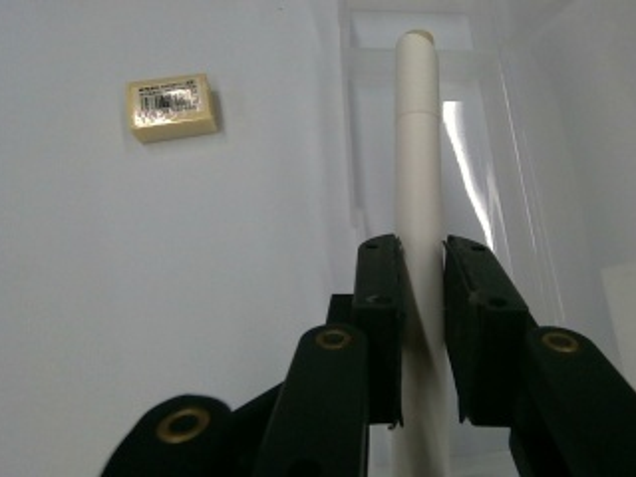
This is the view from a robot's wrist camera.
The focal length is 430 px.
Which side of centre would the slim cream-white tube appear on in a copy of this photo wrongly mirrored left-to-right once, left or right?
Answer: Left.
If a wiper moved rightward across the whole photo, which would it pass later, the small cream block located at (x=171, y=104) or the slim cream-white tube?
Answer: The slim cream-white tube.
Suppose one were moved onto the camera's line of sight to the other, both keeping their distances. Which of the small cream block located at (x=171, y=104) or the slim cream-white tube would be blocked?
Answer: The small cream block.
